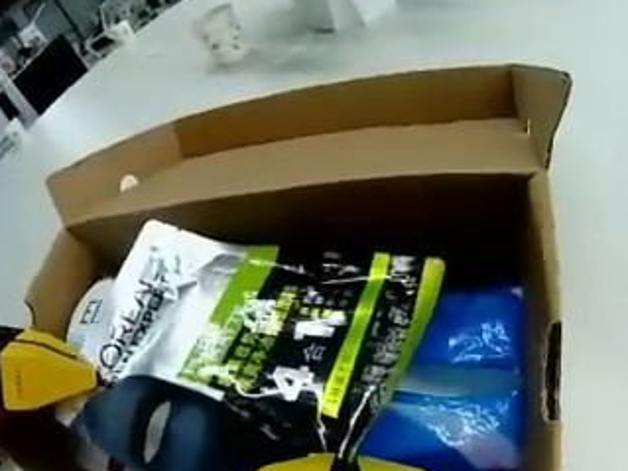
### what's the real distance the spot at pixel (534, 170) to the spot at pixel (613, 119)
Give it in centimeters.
19.9

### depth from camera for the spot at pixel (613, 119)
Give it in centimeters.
24.9

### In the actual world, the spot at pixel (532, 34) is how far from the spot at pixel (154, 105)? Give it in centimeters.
53.8

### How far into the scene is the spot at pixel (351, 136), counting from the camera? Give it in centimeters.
28.0

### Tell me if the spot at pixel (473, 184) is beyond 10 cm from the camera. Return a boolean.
true

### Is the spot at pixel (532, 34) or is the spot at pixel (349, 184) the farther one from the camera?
spot at pixel (532, 34)

